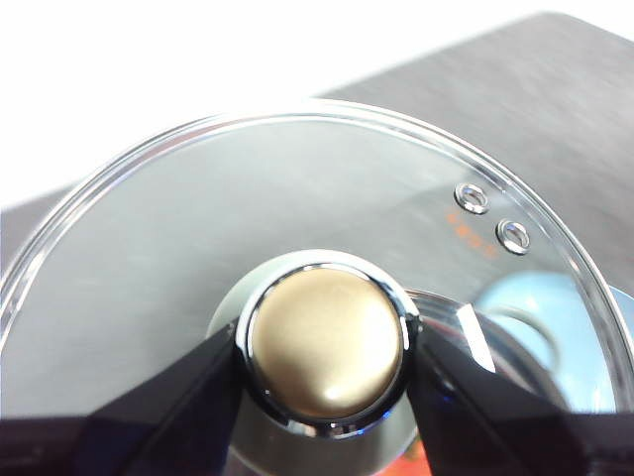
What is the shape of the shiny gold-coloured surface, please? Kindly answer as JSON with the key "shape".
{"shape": "round"}

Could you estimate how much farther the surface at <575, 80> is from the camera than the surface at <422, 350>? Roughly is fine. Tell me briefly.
732 mm farther.

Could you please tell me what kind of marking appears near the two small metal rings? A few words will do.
Faint orange-red markings

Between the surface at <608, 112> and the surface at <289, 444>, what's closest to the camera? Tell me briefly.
The surface at <289, 444>, I think.

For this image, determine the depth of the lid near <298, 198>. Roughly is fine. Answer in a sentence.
It's about 604 mm away.

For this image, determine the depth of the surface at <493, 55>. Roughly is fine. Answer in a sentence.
It's roughly 916 mm from the lens.

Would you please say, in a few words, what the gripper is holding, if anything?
The knob of a clear lid

